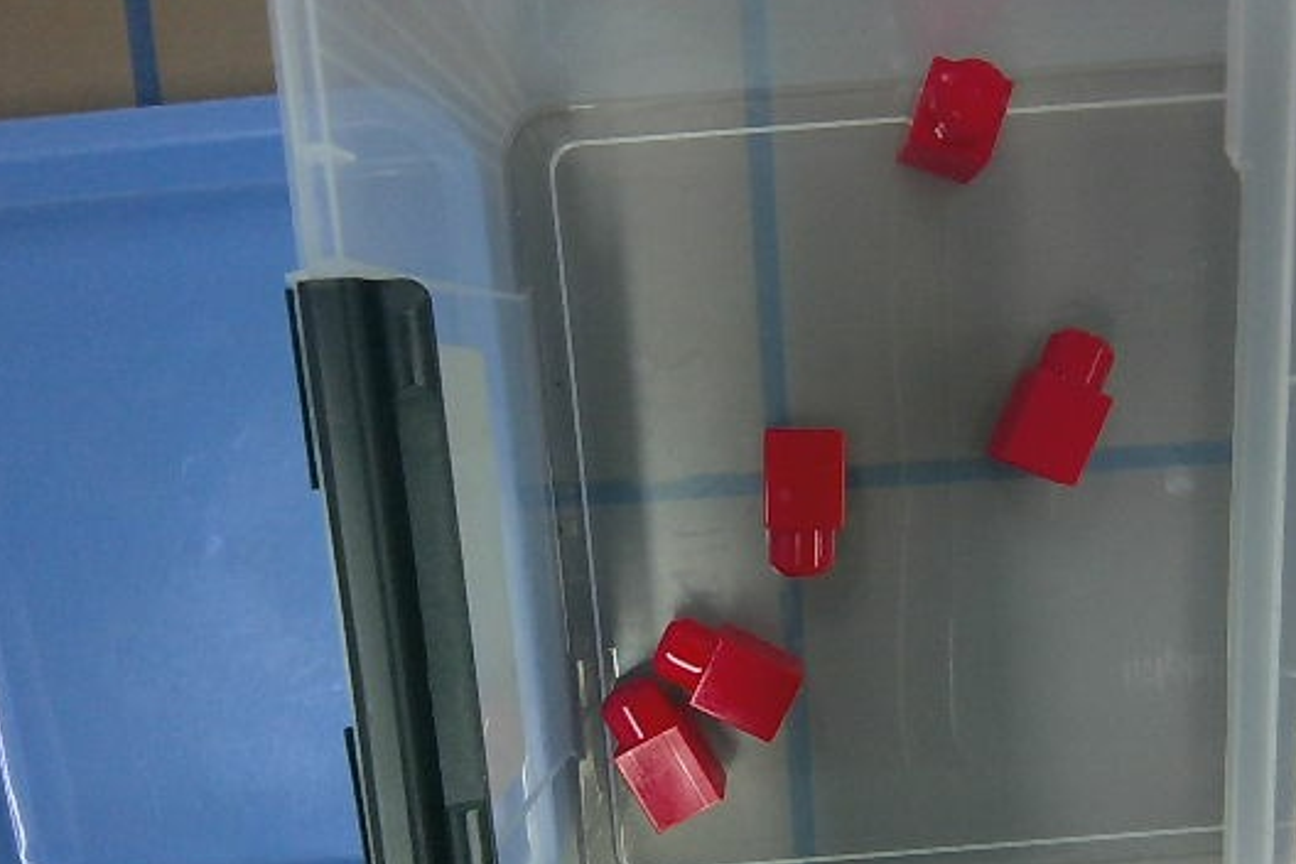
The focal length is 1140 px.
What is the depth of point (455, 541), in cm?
30.9
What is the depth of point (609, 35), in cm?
40.0
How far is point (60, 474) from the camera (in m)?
0.459
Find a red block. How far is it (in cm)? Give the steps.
Location: (744, 683)
Edge pixels: (661, 640), (792, 706)
Span in pixels = sqrt((792 - 661)^2 + (706 - 640)^2) = 147 px
Real span ≈ 5.7 cm
Depth = focal length * real span / span in pixels = 1140 * 5.7 / 147 = 44.2 cm
